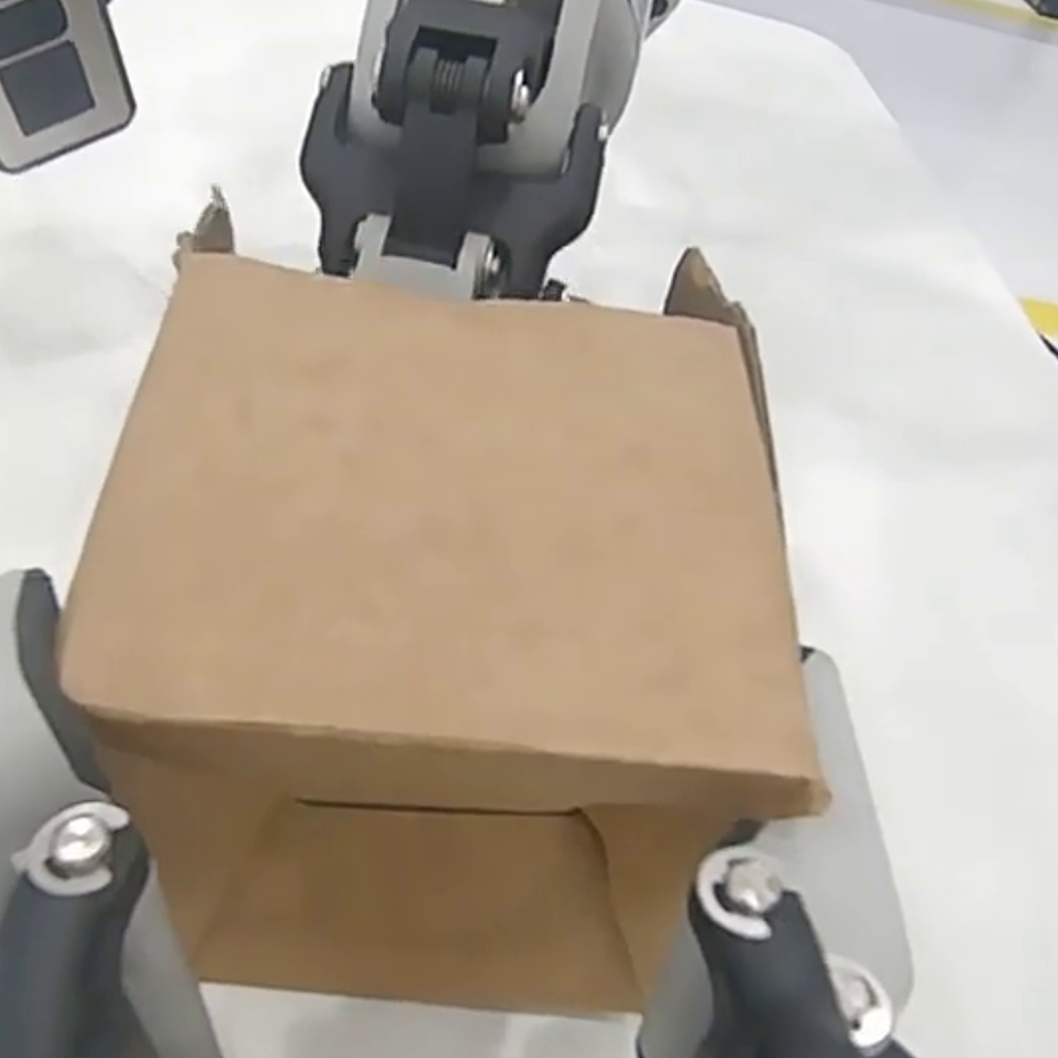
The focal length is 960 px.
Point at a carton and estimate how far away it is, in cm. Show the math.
Location: (423, 554)
Endpoints: (62, 625), (798, 640)
Span in the image = √((798 − 62)² + (640 − 625)²) = 736 px
Physical span ≈ 7.6 cm
Distance from the camera = focal length × physical span / span in the image = 960 × 7.6 / 736 = 9.9 cm
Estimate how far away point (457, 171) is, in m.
0.140
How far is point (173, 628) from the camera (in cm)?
9.5
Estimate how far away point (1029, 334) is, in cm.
33.9
